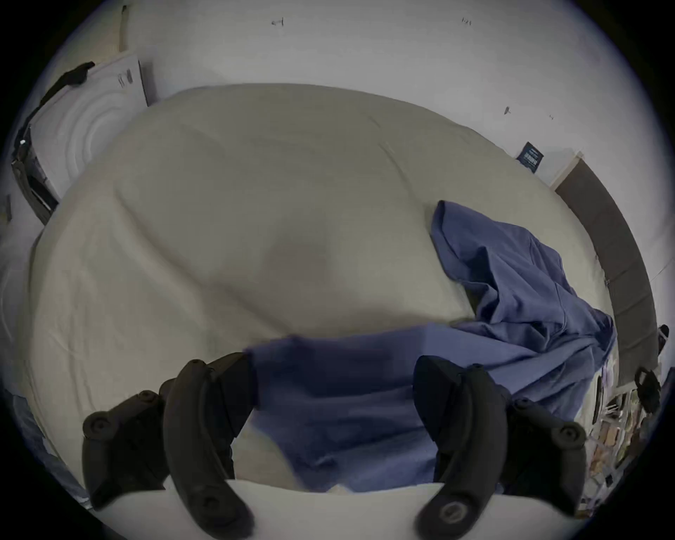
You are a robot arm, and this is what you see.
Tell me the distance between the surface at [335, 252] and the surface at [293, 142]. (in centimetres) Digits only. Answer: 18.7
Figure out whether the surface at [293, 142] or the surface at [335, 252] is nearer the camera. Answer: surface at [335, 252]
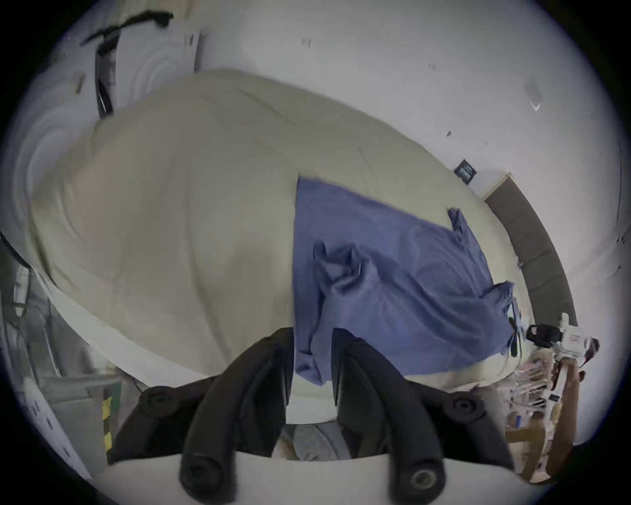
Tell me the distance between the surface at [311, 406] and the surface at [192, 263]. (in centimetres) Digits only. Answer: 21.3
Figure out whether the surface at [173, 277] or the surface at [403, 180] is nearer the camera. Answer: surface at [173, 277]
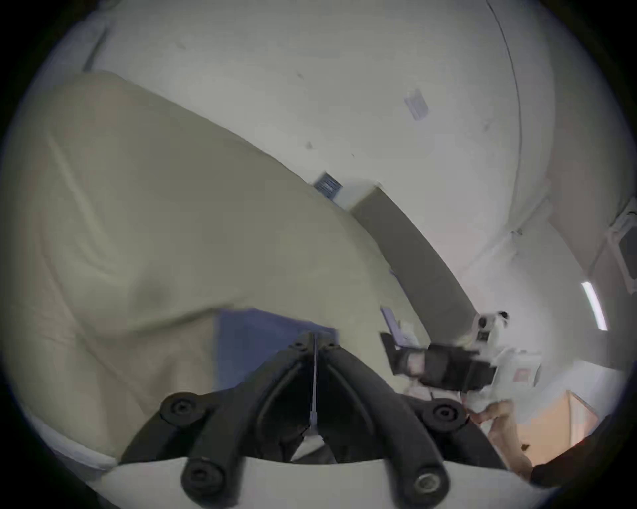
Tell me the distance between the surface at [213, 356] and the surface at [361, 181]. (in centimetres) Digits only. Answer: 140.8
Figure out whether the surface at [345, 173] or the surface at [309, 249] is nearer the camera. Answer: surface at [309, 249]
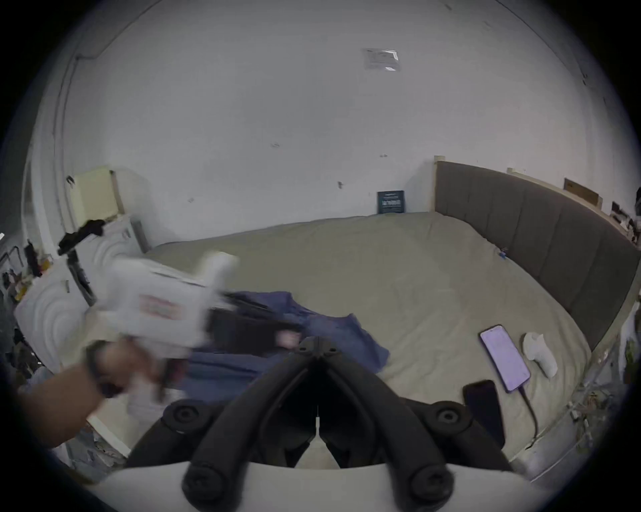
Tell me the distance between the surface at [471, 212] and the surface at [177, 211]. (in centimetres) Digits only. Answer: 173.1
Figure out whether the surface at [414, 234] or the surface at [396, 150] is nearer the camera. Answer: surface at [414, 234]
